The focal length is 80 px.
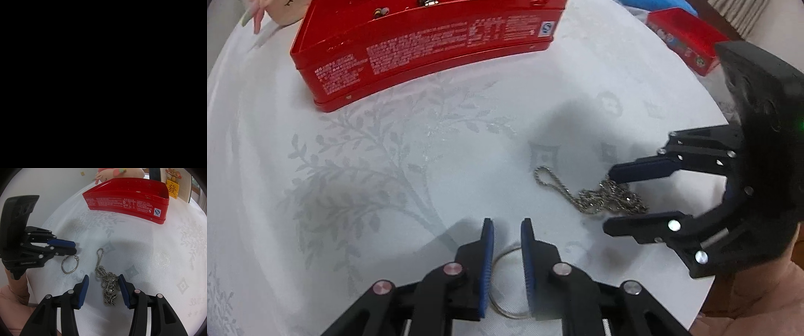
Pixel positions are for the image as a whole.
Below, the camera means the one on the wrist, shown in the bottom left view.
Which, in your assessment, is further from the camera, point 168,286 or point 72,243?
point 72,243

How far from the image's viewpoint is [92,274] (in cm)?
13.9

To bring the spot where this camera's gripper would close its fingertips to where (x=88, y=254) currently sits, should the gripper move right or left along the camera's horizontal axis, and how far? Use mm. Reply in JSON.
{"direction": "left", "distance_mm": 30}

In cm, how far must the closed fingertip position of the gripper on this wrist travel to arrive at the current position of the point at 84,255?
6.4

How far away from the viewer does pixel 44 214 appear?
42.1 cm

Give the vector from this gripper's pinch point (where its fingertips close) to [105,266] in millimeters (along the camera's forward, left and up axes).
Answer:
(9, -2, 19)

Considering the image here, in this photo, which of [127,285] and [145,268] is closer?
[127,285]

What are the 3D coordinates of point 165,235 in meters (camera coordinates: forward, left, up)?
(0.125, -0.130, 0.044)

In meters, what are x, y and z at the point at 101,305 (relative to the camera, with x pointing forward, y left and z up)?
(0.109, 0.003, -0.079)

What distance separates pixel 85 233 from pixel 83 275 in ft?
0.347

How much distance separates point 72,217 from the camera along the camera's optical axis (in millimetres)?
258

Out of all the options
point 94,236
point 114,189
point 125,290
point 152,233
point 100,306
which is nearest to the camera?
point 125,290

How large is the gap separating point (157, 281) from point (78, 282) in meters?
0.137

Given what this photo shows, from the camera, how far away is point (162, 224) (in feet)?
0.450

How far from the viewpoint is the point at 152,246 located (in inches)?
4.94

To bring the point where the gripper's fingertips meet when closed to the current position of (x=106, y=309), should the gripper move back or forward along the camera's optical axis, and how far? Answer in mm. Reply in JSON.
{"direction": "back", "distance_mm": 25}

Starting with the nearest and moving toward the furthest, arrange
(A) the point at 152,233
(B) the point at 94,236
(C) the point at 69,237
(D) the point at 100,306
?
(D) the point at 100,306 → (A) the point at 152,233 → (B) the point at 94,236 → (C) the point at 69,237

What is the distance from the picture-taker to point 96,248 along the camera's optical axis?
0.160m

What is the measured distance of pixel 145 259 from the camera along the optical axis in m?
0.121

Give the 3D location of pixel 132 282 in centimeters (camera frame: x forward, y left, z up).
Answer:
(11.2, -4.5, -4.1)

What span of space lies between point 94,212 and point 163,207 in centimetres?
20.0

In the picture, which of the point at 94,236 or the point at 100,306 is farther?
the point at 94,236

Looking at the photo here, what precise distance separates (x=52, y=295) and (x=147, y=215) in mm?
288

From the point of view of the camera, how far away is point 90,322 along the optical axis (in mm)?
99

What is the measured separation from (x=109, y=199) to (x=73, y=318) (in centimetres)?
23.3

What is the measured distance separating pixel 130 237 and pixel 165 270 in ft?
0.298

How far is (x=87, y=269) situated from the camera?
0.145m
